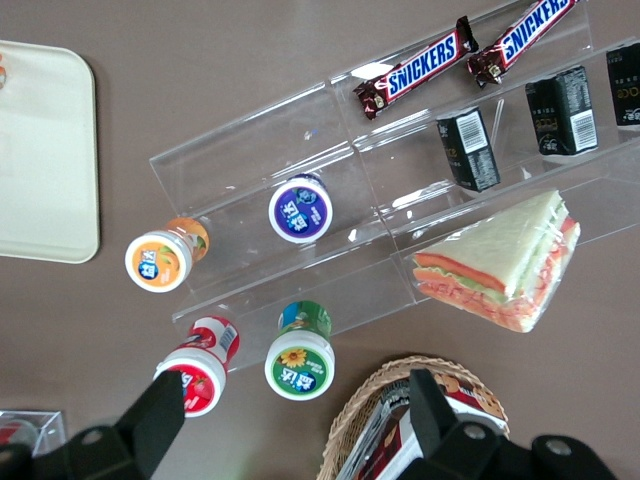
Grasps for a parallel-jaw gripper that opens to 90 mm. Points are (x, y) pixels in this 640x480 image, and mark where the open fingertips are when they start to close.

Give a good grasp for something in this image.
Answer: [[264, 191], [340, 222]]

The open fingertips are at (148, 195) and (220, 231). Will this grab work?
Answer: No

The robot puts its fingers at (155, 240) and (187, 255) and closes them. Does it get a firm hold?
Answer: No

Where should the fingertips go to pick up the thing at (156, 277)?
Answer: [[143, 222], [193, 286]]

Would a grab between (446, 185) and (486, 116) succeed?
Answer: Yes

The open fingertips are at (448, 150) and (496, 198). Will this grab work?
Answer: No

